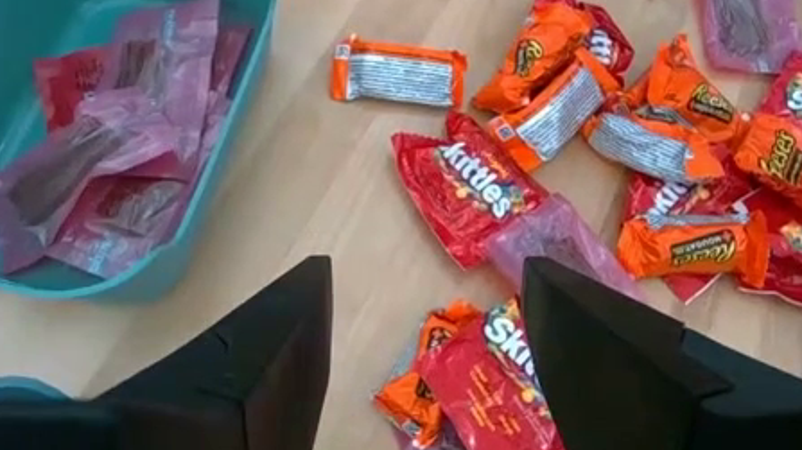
Can you tell me which way the gripper should slide sideways to avoid the red pack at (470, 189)? Answer in JSON.
Answer: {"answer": "left"}
The red pack is the target. Which way does the orange candy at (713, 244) have to move in the image to reach it, right or left? Answer in JSON.
Answer: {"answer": "left"}
